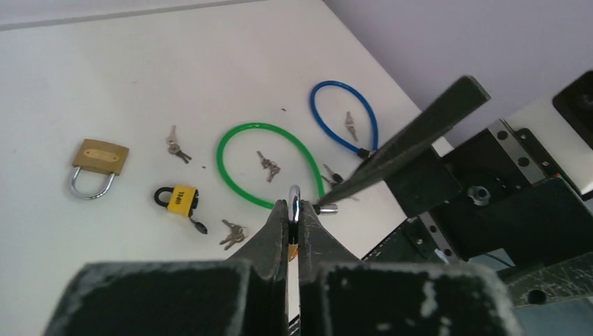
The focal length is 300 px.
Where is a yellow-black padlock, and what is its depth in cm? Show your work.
Location: (182, 204)
Edge pixels: (180, 214), (196, 188)
Size in the image = sqrt((196 - 180)^2 + (214 - 188)^2) = 31 px
True size: about 4.7 cm
Distance from the camera = focal length * true size / size in the image = 300 * 4.7 / 31 = 45.5 cm
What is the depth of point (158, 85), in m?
0.597
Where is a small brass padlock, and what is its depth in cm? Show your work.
Location: (101, 157)
Edge pixels: (84, 199), (106, 142)
Size in the image = sqrt((106 - 84)^2 + (199 - 142)^2) = 61 px
True size: about 9.6 cm
Distance from the camera = focal length * true size / size in the image = 300 * 9.6 / 61 = 47.2 cm
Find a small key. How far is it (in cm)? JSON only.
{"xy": [173, 148], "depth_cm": 54.3}
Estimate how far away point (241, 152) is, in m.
0.590
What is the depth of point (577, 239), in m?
0.166
